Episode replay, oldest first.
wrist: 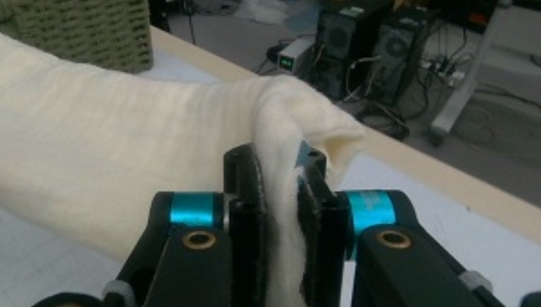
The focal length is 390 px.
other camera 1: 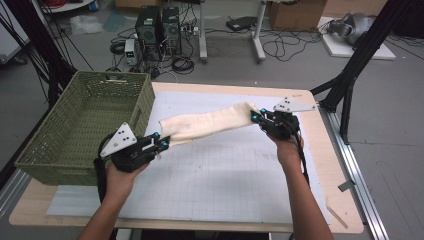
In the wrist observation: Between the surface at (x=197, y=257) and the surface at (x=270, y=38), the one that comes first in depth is the surface at (x=197, y=257).
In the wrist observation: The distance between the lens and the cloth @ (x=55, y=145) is 6 inches.
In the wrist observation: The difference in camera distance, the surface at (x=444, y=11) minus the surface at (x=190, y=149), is 95 inches.
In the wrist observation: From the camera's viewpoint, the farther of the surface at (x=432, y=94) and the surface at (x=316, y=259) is the surface at (x=432, y=94).
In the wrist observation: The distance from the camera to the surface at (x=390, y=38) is 64 inches.
